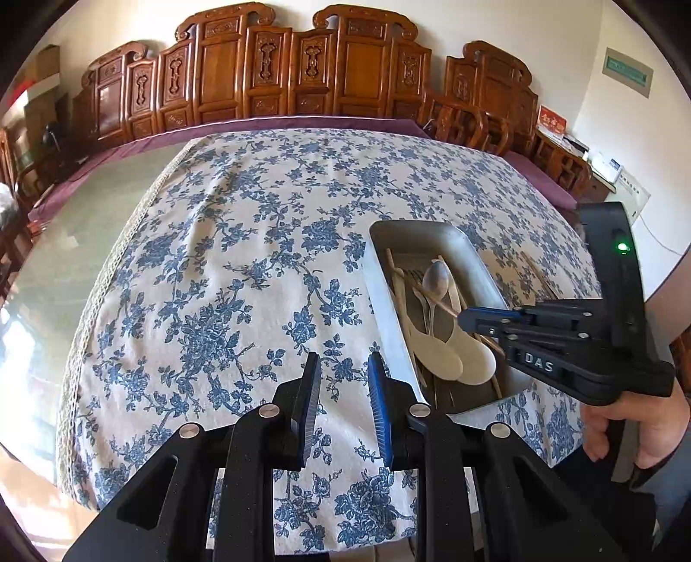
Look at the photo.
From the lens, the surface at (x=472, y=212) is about 17 inches away.
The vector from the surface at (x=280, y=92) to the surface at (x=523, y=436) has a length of 57 inches.
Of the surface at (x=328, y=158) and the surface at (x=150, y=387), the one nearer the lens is the surface at (x=150, y=387).
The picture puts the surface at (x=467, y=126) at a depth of 32 inches.
